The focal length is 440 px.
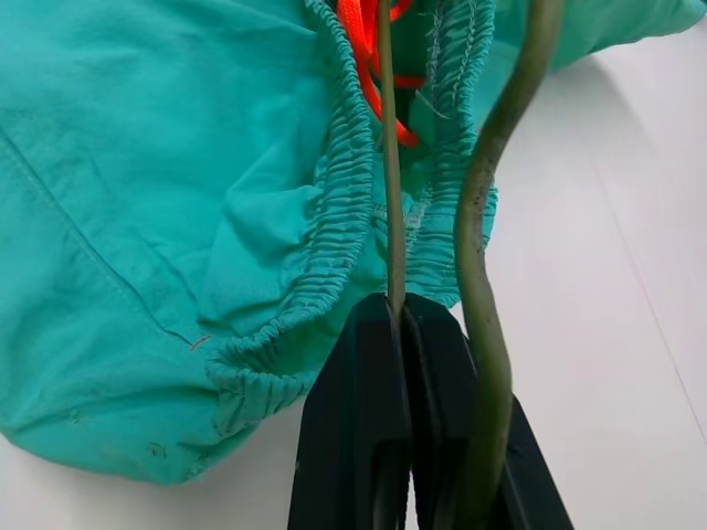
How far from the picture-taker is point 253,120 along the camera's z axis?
156 millimetres

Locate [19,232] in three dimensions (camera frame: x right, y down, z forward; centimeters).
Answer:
(-10.1, -1.0, 12.9)

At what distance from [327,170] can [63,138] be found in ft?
0.275

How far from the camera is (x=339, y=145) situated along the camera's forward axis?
13.5 centimetres

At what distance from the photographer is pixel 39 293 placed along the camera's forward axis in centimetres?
12.1

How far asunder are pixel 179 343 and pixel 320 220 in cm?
5.3

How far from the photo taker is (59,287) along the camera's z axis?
0.120 meters

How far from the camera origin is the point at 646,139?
36.2 cm

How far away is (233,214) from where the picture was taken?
13.7 cm

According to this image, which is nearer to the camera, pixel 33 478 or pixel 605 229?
pixel 33 478

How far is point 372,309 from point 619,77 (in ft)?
1.341

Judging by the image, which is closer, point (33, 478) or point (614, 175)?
point (33, 478)

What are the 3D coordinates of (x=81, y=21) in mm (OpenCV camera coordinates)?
(-95, -85, 149)

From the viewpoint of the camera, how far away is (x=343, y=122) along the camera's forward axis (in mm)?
136

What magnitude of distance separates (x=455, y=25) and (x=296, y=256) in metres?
0.088

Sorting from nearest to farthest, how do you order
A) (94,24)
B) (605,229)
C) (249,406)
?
(249,406)
(94,24)
(605,229)

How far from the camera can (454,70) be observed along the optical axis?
5.29 inches

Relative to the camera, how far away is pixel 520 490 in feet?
0.182

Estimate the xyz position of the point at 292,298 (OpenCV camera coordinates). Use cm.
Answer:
(-1.6, 1.0, 12.1)

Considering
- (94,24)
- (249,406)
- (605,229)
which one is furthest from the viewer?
(605,229)

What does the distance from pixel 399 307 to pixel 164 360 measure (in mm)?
69

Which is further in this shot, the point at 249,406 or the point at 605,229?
the point at 605,229
